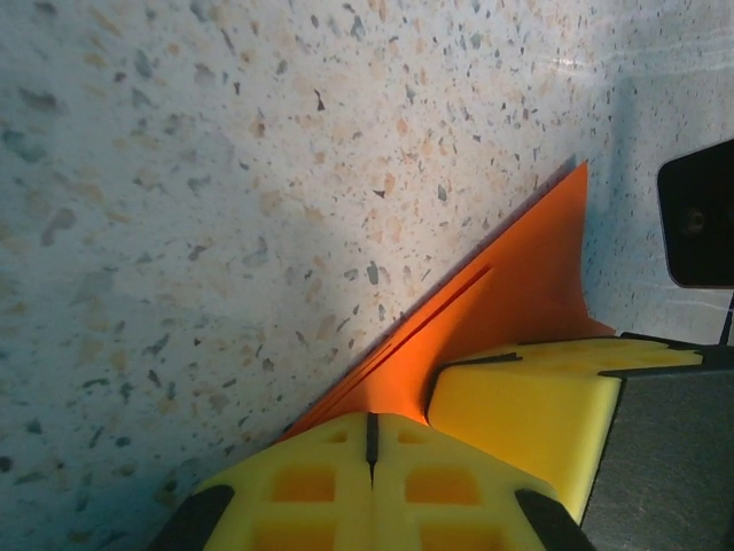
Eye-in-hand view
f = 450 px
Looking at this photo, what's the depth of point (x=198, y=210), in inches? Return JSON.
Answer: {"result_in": 2.5}
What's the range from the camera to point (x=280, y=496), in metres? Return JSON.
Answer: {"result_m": 0.072}
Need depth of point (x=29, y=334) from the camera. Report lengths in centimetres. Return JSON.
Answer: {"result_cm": 5.3}
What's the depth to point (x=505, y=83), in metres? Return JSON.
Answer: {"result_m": 0.111}
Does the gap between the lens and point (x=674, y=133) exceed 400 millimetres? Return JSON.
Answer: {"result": false}
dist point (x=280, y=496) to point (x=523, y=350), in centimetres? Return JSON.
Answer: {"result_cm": 8.0}
